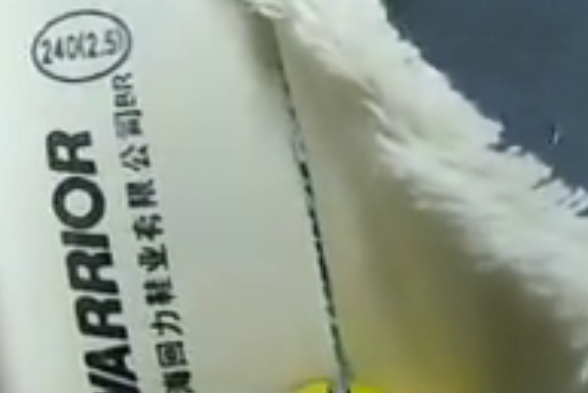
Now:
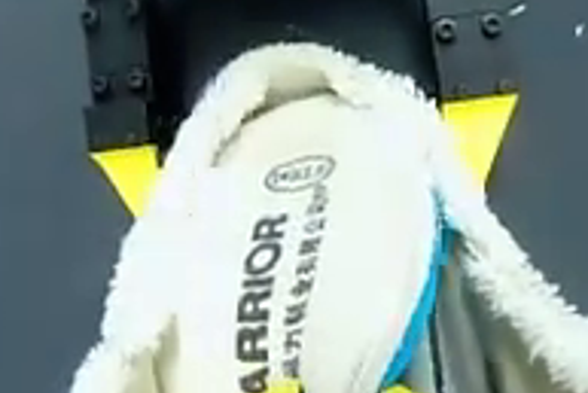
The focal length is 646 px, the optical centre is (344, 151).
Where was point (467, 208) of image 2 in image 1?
[357, 16]
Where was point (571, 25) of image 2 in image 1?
out of view
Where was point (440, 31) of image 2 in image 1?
out of view
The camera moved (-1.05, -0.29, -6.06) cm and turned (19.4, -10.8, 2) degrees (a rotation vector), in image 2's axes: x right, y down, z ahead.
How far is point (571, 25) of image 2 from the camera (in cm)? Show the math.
In image 1: out of view, so can't triangulate
Depth ~ 21.1 cm
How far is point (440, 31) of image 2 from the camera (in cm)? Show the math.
In image 1: out of view, so can't triangulate
Depth ~ 16.1 cm
